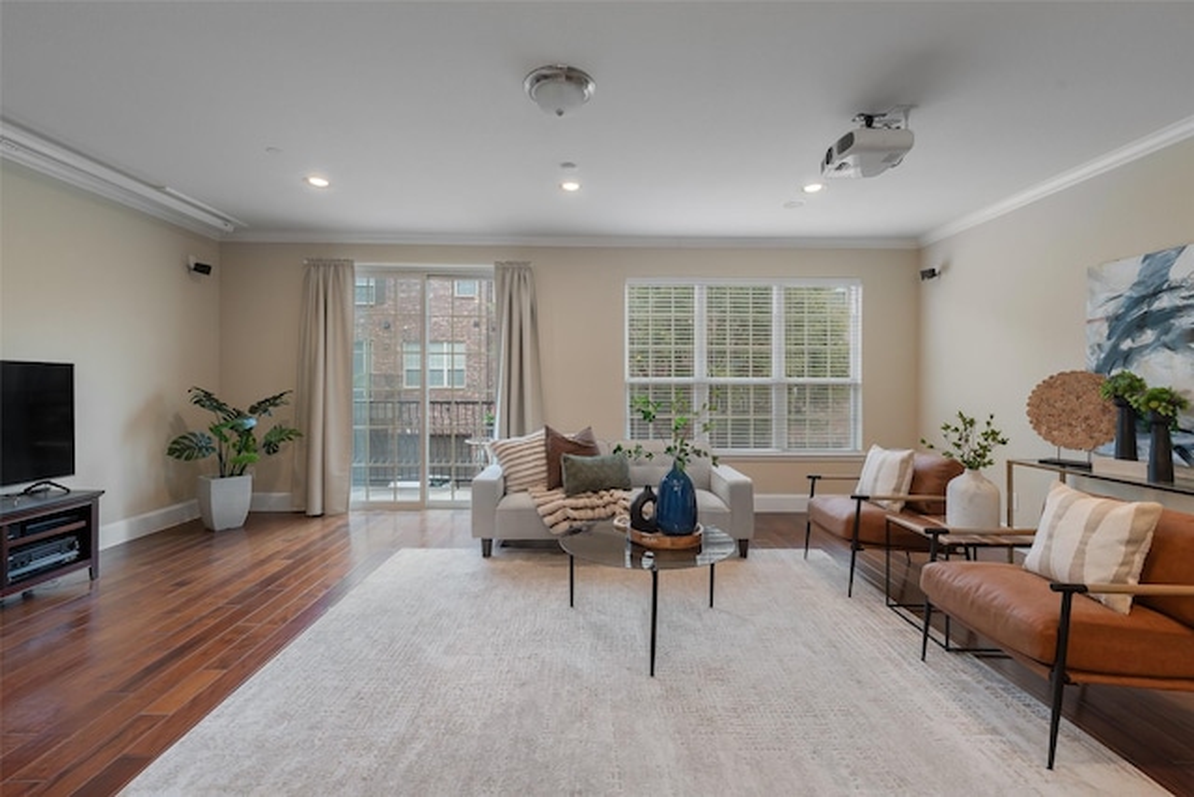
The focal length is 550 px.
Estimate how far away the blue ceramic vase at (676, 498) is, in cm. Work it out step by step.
Endpoints: (677, 461), (676, 536)
Actual size ≈ 37.5 cm
Size in the image = √((677 − 676)² + (536 − 461)²) = 75 px
Distance from the camera = focal length × actual size / size in the image = 550 × 37.5 / 75 = 275.0 cm
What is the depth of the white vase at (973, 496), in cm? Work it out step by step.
Endpoints: (972, 469), (972, 529)
Actual size ≈ 31.4 cm
Size in the image = 529 − 469 = 60 px
Distance from the camera = focal length × actual size / size in the image = 550 × 31.4 / 60 = 287.8 cm
